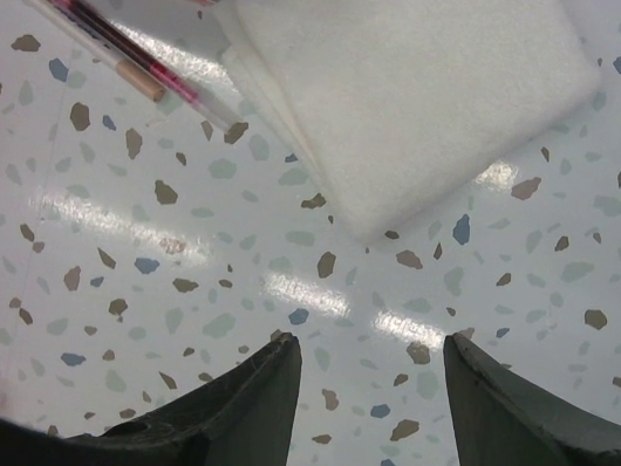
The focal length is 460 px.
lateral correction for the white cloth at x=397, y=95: Right
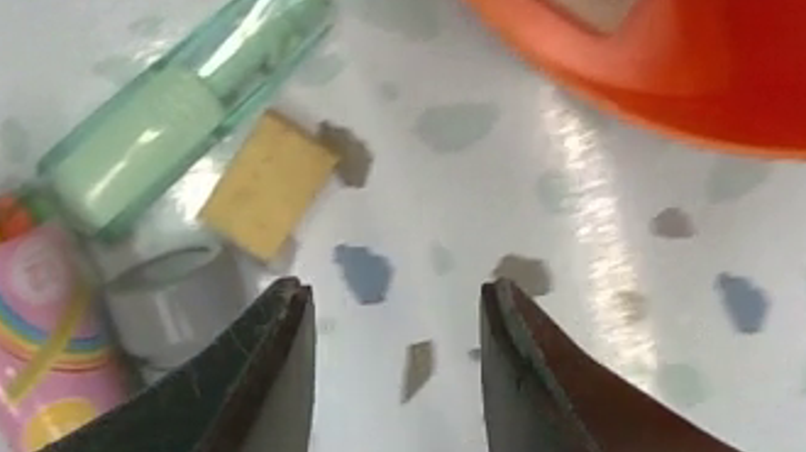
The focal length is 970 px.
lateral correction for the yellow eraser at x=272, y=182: Left
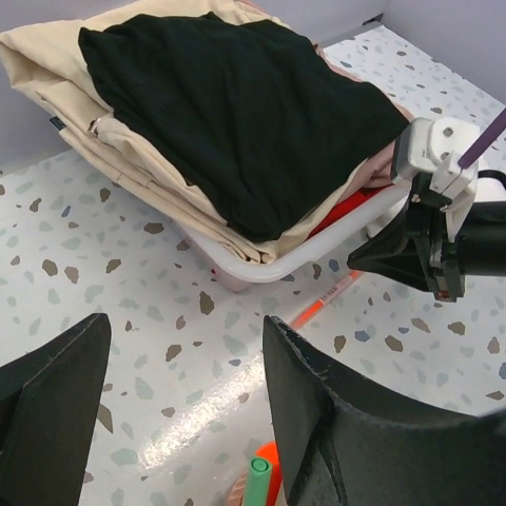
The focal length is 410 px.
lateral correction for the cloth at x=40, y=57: Left
